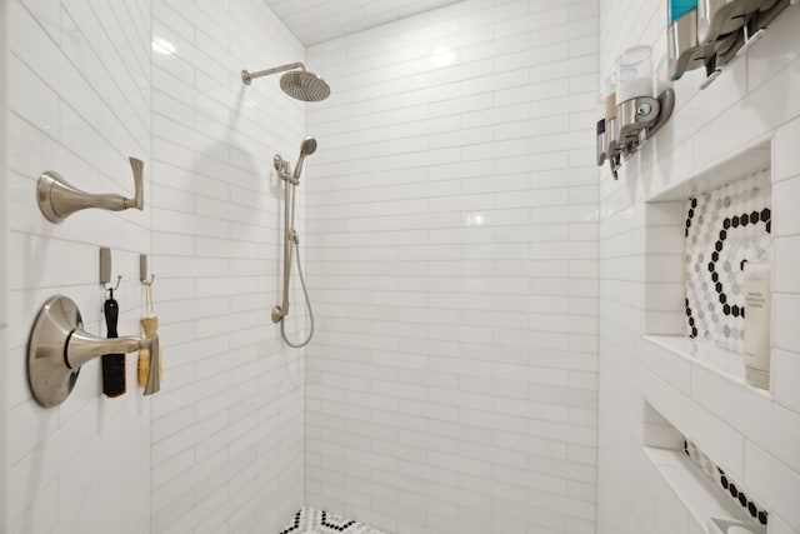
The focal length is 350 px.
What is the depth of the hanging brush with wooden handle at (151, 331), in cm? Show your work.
Edge pixels: (148, 278), (147, 385)
Actual size across the line of sight: about 34.4 cm
Size in pixels = sqrt((148 - 147)^2 + (385 - 278)^2) = 107 px
Depth = focal length * actual size / size in pixels = 350 * 34.4 / 107 = 112.5 cm
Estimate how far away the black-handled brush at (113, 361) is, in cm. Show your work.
Edge pixels: (110, 288), (114, 397)
Actual size across the line of sight: about 26.6 cm
Size in pixels = sqrt((114 - 110)^2 + (397 - 288)^2) = 109 px
Depth = focal length * actual size / size in pixels = 350 * 26.6 / 109 = 85.4 cm
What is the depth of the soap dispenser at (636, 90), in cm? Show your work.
Edge pixels: (636, 46), (635, 139)
Actual size across the line of sight: about 25.5 cm
Size in pixels = sqrt((636 - 635)^2 + (139 - 46)^2) = 93 px
Depth = focal length * actual size / size in pixels = 350 * 25.5 / 93 = 96.0 cm
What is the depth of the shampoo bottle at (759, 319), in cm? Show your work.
Edge pixels: (757, 262), (757, 387)
Actual size across the line of sight: about 20.6 cm
Size in pixels = 387 - 262 = 125 px
Depth = focal length * actual size / size in pixels = 350 * 20.6 / 125 = 57.7 cm
